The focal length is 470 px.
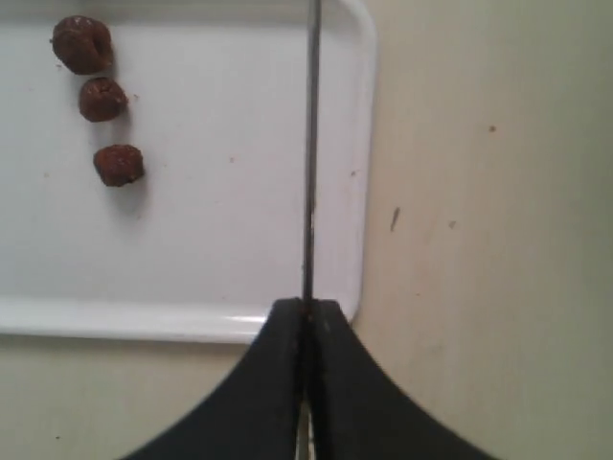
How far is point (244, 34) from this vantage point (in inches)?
9.92

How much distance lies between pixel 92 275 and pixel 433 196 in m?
0.203

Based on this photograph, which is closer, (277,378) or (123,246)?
(277,378)

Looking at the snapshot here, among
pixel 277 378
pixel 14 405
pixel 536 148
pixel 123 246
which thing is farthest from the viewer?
pixel 14 405

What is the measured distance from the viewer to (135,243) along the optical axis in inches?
10.83

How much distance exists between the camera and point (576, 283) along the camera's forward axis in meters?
0.265

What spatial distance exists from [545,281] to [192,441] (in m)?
0.253

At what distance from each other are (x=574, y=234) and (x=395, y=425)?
0.236m

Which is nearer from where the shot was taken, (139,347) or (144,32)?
(144,32)

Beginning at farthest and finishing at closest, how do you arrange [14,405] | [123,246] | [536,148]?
[14,405], [123,246], [536,148]

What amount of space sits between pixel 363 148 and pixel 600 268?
0.481 feet

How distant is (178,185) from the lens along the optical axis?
0.268m

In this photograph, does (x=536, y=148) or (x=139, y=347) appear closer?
(x=536, y=148)

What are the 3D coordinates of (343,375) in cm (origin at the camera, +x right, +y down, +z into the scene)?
(0.7, 2.9, 8.1)

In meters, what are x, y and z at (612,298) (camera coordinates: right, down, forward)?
(0.171, 0.050, 0.265)

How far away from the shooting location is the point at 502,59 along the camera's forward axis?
0.813 ft

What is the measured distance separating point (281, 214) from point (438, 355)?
123 millimetres

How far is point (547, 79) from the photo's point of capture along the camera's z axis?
248 millimetres

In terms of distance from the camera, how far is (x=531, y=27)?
24.4 centimetres

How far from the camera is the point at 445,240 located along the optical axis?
26.5 centimetres

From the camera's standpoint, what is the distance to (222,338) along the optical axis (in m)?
0.274

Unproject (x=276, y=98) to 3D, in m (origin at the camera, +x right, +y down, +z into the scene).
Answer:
(-0.015, -0.060, 0.257)

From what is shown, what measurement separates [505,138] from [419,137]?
45 millimetres
